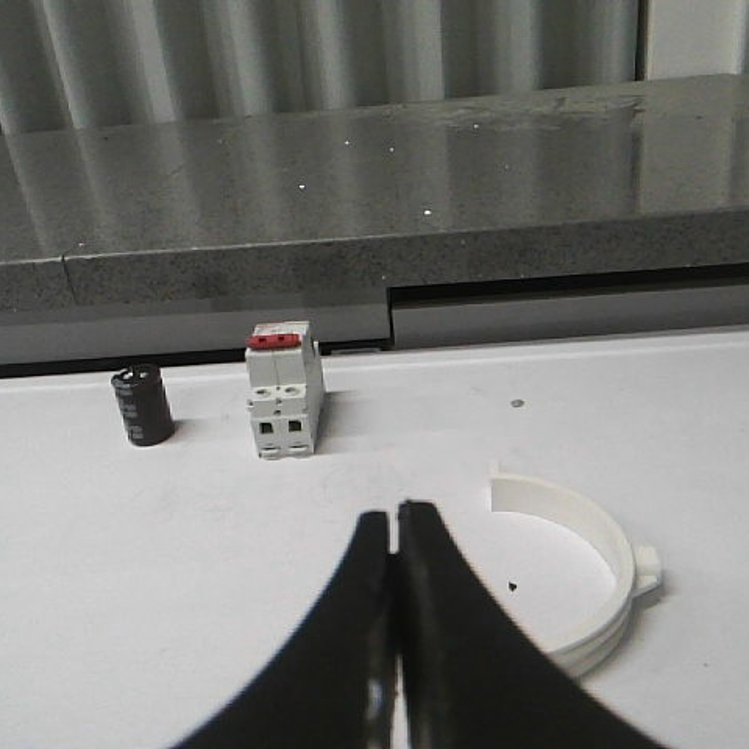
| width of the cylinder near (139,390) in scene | 2.9 cm |
